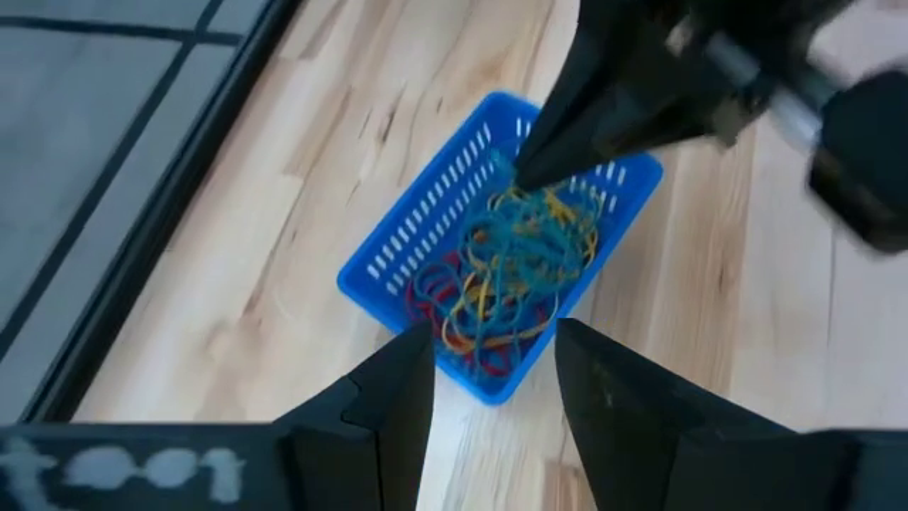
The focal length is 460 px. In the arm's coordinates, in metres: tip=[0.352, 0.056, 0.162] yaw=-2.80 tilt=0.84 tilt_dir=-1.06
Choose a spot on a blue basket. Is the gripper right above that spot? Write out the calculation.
Blue basket: at (414, 234)
Spot straight below the gripper: (531, 429)
Error right in the picture ≈ -0.061 m
Error up in the picture ≈ 0.110 m
Picture right, in the arm's axes = (cos(yaw), sin(yaw)) = (cos(-2.80), sin(-2.80)) = (-0.942, -0.335)
Picture up, in the arm's axes = (-sin(yaw), cos(yaw)) = (0.335, -0.942)
Move = error right · picture right + error up · picture up = -0.061 · (-0.942, -0.335) + 0.110 · (0.335, -0.942) = (0.094, -0.083) m
New position = tip + move = (0.352, 0.056) + (0.094, -0.083) = (0.446, -0.027) m
Length of the move = √(0.094² + (-0.083)²) = 0.125 m
Lined up (within 0.02 m)? 0.125 ≥ 0.02, so no
